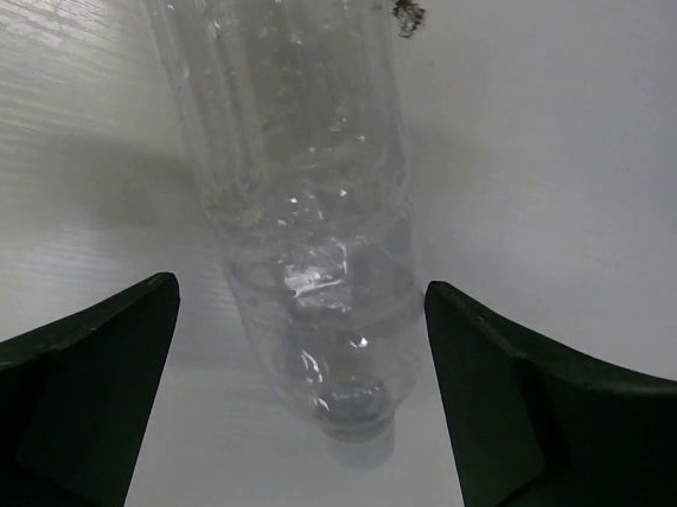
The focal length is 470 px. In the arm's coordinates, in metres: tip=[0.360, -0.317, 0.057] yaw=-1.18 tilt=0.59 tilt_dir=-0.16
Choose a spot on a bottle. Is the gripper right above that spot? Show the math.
Bottle: at (274, 34)
Spot straight below the gripper: (272, 245)
Gap right in the image ≈ 0.003 m
Gap up in the image ≈ 0.076 m
Image right, in the arm's axes = (cos(yaw), sin(yaw)) = (cos(-1.18), sin(-1.18)) = (0.381, -0.925)
Image up, in the arm's axes = (-sin(yaw), cos(yaw)) = (0.925, 0.381)
Move = gap right × image right + gap up × image up = 0.003 × (0.381, -0.925) + 0.076 × (0.925, 0.381) = (0.071, 0.026) m
New position = tip + move = (0.360, -0.317) + (0.071, 0.026) = (0.431, -0.291) m
Distance to move = √(0.071² + 0.026²) = 0.076 m
Lined up (within 0.02 m)? 0.076 ≥ 0.02, so no
